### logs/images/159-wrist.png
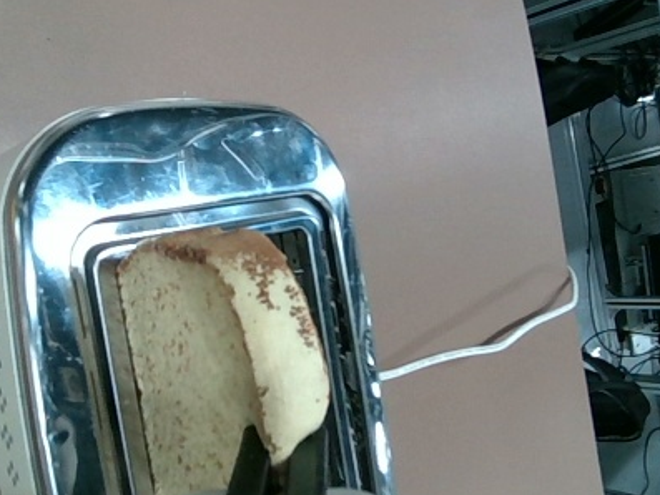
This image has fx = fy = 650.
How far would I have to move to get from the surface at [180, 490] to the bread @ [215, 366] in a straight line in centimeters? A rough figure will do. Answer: I'd say 7 centimeters.
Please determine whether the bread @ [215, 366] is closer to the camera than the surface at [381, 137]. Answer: yep
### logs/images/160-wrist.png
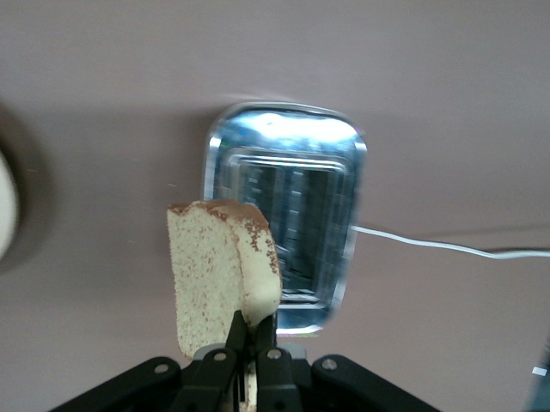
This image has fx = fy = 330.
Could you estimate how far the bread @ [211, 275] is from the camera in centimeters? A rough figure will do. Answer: 17 centimeters.
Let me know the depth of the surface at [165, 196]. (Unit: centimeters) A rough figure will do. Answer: About 49 centimeters.
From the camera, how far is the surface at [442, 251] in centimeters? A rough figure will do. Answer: About 58 centimeters from the camera.
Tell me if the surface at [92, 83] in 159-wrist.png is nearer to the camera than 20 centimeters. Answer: nope
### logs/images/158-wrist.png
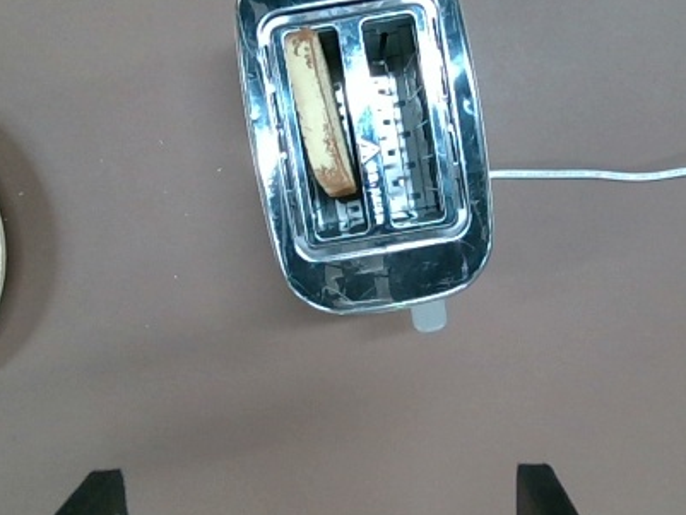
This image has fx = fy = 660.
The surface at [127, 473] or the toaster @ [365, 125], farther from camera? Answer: That's the surface at [127, 473].
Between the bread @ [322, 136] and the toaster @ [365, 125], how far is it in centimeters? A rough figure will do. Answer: Roughly 3 centimeters in a straight line.
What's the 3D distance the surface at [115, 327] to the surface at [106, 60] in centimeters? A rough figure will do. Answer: Estimated: 25 centimeters.
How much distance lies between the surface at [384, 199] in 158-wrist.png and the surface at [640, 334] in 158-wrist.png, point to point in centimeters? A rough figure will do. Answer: Straight line: 34 centimeters.
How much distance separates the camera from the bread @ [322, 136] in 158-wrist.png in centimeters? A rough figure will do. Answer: The bread @ [322, 136] in 158-wrist.png sits about 42 centimeters away.
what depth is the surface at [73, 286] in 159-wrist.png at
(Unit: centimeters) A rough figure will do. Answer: Maybe 21 centimeters.
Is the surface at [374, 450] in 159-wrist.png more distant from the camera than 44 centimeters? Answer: nope
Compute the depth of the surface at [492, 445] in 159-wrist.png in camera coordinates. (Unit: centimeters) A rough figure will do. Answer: Looks like 66 centimeters.
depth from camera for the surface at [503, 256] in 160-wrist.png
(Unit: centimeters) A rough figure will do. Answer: 60 centimeters or so.
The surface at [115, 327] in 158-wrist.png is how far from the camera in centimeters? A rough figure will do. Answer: 65 centimeters or so.
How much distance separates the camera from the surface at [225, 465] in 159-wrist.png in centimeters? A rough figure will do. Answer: Roughly 17 centimeters from the viewpoint.
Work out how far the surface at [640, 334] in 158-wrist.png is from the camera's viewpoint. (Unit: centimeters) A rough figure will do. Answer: 63 centimeters from the camera.
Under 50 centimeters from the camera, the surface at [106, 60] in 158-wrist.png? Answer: nope
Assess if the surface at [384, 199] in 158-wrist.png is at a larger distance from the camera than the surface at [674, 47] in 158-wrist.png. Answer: nope
